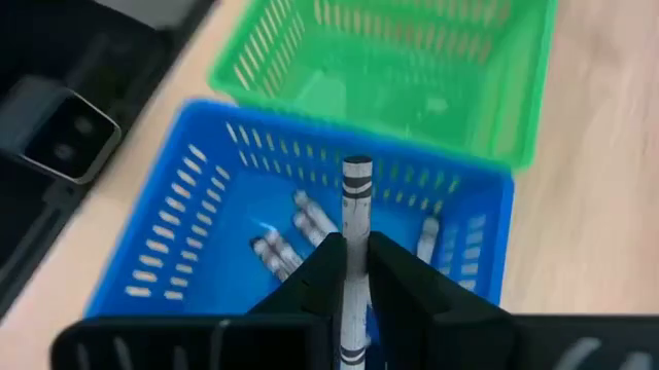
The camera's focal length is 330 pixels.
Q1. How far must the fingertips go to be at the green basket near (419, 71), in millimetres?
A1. 155 mm

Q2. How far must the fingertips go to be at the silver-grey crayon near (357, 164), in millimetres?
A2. 29 mm

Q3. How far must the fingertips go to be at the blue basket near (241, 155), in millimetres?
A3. 106 mm

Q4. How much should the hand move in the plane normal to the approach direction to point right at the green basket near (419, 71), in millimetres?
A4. right 50 mm / up 51 mm

